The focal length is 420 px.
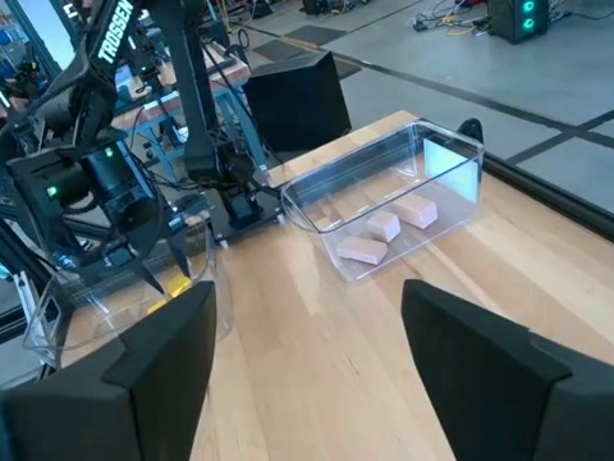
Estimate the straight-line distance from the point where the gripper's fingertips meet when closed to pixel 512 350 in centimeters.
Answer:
5.1

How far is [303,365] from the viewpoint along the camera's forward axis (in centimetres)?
46.2

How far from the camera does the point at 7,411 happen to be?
32 millimetres

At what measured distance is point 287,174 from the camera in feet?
2.725

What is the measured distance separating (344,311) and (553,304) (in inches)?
8.56

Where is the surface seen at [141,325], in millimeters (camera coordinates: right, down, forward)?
(-31, 18, 75)

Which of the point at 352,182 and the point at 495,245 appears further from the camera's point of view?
the point at 352,182

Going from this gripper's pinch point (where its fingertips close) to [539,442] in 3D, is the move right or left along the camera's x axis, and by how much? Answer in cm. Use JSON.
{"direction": "right", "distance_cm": 3.2}

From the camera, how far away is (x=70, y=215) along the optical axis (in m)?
0.451

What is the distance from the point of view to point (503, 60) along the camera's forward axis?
299.6 cm

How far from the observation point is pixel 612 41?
2.733 metres

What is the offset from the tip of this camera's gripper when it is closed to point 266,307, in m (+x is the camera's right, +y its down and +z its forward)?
(-0.057, 0.086, 0.442)

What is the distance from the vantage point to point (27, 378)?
1.901 ft

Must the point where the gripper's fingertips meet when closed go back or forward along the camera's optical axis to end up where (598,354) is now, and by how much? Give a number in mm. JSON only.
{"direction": "forward", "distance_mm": 274}

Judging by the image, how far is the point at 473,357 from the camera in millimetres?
78

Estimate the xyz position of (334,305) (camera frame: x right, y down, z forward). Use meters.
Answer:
(0.033, 0.093, 0.521)

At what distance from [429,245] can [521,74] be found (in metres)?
2.708

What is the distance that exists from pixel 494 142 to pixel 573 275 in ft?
6.364

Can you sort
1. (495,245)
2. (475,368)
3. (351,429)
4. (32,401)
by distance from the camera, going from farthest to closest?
(495,245)
(351,429)
(475,368)
(32,401)

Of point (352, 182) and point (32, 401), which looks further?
point (352, 182)

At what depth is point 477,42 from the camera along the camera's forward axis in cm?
345.2

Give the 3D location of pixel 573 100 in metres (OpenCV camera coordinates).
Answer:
(1.424, -0.697, 2.299)

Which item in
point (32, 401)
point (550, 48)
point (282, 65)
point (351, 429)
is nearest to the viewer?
point (32, 401)

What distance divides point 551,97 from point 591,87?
0.645 feet

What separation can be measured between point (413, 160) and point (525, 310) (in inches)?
13.50

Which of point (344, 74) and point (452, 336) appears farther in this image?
point (344, 74)

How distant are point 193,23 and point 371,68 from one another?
11.277 feet
